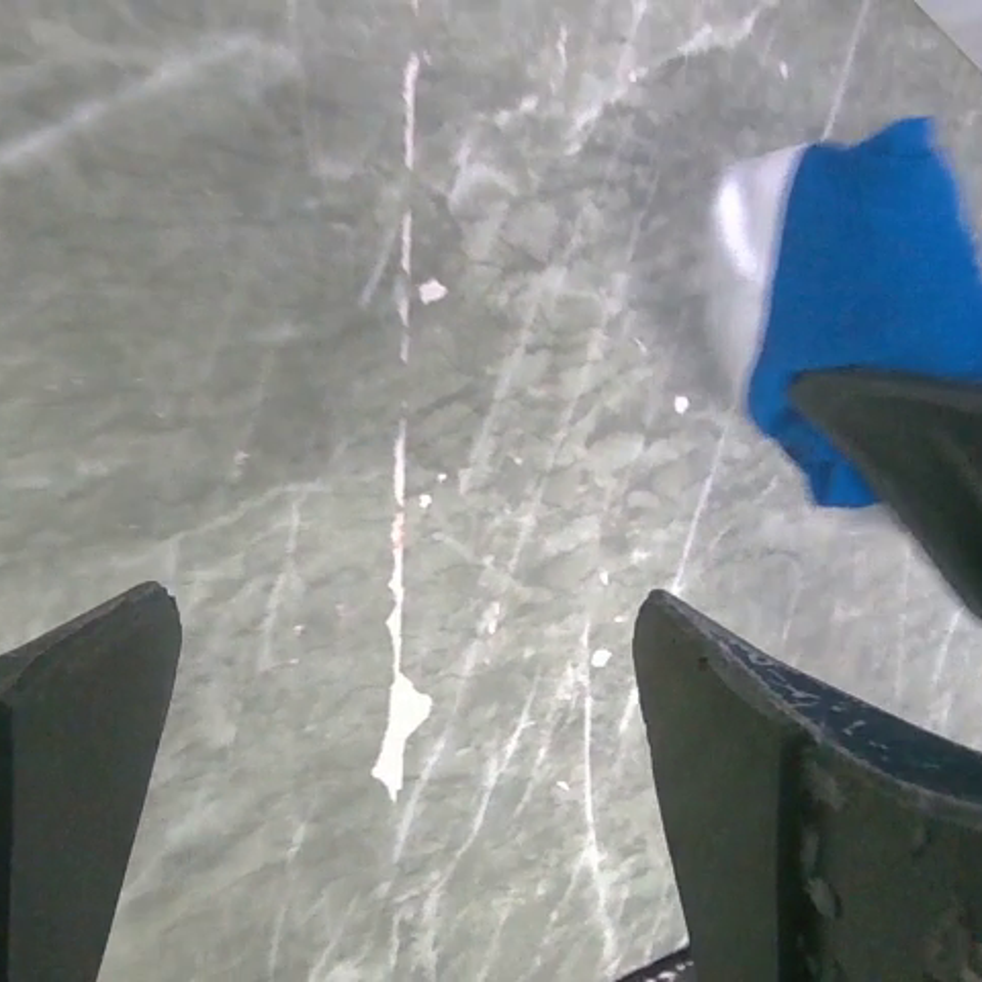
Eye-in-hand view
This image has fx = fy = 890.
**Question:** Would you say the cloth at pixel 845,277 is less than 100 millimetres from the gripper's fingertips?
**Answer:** No.

